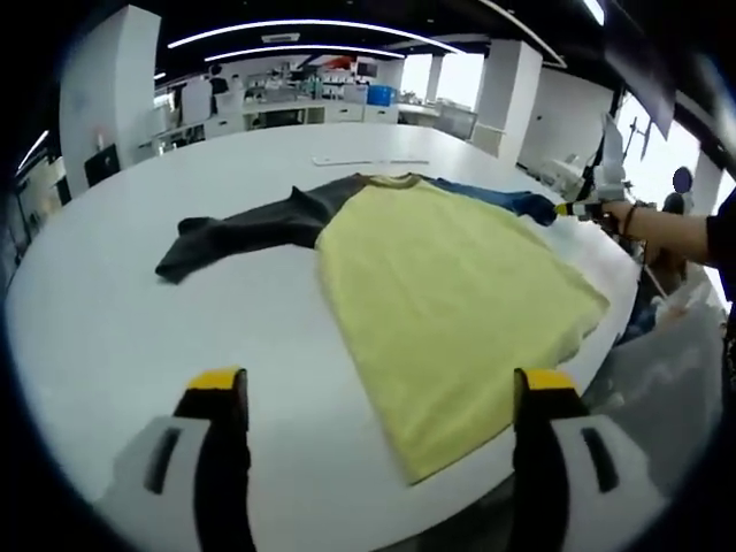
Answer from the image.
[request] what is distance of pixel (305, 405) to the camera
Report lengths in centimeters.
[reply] approximately 14.7cm
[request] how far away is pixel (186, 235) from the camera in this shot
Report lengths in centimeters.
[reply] approximately 24.4cm
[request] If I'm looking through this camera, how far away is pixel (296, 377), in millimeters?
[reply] approximately 161mm
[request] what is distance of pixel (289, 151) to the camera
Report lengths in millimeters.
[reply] approximately 563mm
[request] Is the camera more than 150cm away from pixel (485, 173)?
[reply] no
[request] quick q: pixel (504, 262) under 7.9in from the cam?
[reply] no
